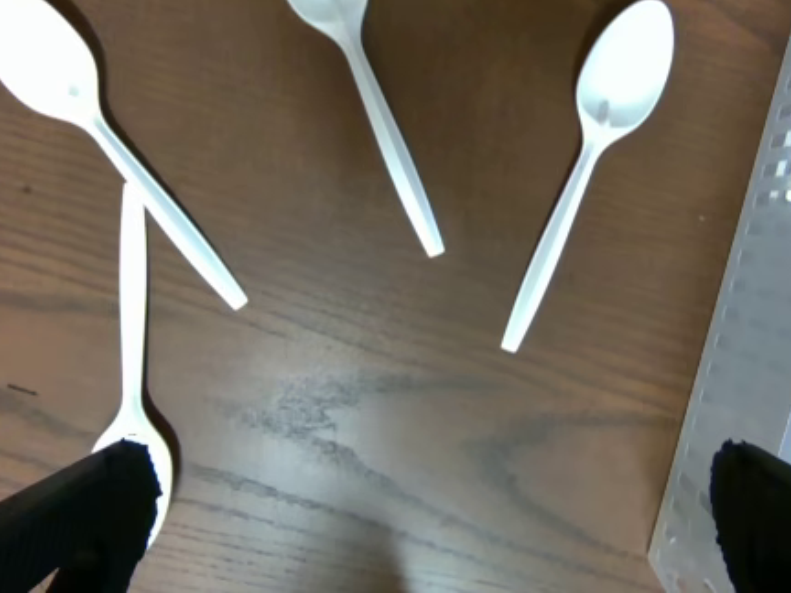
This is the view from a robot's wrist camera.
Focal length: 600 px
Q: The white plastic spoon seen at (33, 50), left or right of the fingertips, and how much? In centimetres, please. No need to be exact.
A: left by 17
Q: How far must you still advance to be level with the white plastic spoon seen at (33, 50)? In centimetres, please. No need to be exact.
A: 19
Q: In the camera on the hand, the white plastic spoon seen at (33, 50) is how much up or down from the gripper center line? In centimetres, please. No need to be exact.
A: up by 4
